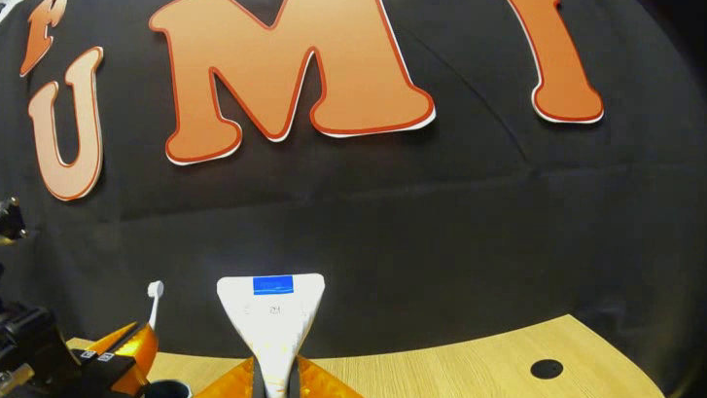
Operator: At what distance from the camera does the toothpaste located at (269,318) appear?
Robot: 5.1 inches
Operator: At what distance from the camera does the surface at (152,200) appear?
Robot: 15.7 inches
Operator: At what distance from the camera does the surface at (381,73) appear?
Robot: 13.8 inches
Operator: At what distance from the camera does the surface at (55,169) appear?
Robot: 15.8 inches
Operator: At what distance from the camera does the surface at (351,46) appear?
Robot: 13.6 inches
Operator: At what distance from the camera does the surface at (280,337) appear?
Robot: 4.9 inches
